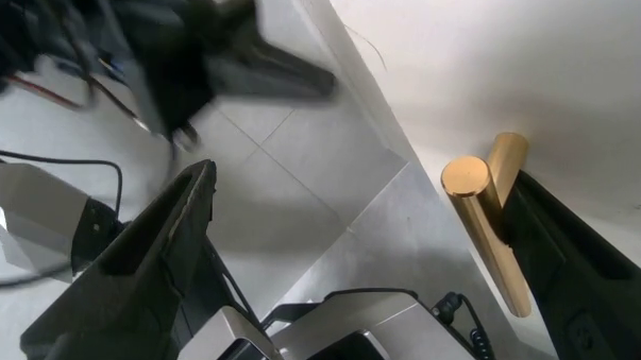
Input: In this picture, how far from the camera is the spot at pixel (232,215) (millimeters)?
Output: The camera is 697 millimeters from the spot at pixel (232,215).
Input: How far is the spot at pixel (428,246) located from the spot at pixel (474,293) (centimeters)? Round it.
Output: About 14 centimeters, straight-line.
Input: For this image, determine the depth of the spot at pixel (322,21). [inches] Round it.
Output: About 22 inches from the camera.
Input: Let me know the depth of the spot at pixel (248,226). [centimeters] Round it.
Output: Roughly 74 centimeters.
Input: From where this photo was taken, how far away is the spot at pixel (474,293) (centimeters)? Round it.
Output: I'd say 73 centimeters.
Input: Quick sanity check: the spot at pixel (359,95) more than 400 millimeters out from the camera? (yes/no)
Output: yes
